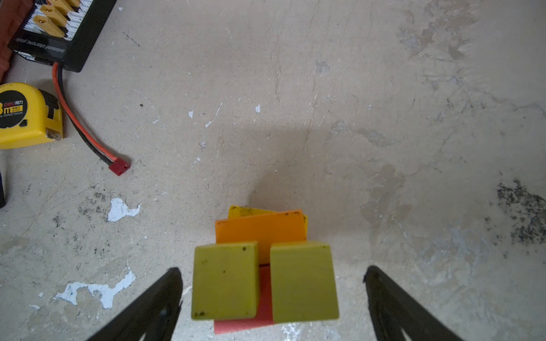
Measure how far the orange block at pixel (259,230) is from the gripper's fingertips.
It's 3.2 cm.
